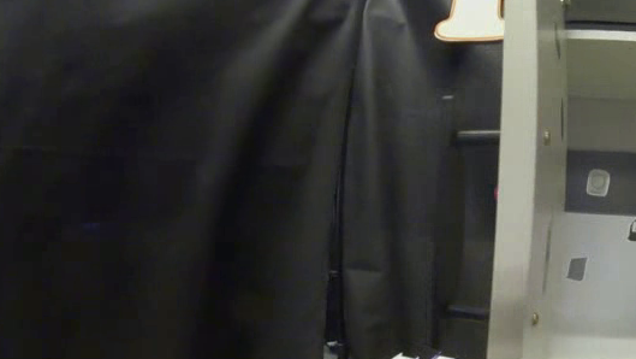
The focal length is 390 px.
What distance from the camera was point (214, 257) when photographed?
610 mm

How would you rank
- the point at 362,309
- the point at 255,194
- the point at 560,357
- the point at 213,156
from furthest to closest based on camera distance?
the point at 362,309
the point at 255,194
the point at 213,156
the point at 560,357

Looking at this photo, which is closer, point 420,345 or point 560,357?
point 560,357

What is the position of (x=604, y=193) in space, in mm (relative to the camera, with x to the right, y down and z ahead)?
(450, 16, 489)

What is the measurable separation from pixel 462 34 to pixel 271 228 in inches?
22.59

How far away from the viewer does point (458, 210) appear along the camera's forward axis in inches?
27.74

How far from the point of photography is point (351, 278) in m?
0.774

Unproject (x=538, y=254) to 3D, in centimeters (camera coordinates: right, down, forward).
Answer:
(8.5, 3.3, 12.9)

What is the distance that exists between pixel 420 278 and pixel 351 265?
0.145 metres

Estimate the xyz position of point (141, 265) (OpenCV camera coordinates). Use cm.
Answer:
(-27.1, 12.6, 51.5)

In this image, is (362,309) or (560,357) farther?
(362,309)

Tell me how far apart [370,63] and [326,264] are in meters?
0.486

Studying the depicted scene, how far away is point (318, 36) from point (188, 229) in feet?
1.572

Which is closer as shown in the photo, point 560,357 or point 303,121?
point 560,357

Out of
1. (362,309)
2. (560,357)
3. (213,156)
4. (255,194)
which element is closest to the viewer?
(560,357)

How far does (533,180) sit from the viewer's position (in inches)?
4.81

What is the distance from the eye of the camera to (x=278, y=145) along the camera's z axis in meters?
0.701

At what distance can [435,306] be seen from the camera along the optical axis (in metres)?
0.713

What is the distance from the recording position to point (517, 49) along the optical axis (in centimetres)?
13.3

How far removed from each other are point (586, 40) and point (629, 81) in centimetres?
15.8

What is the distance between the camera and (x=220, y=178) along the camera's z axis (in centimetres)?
60.9

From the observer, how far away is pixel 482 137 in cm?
68.7

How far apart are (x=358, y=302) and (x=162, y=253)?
1.396ft
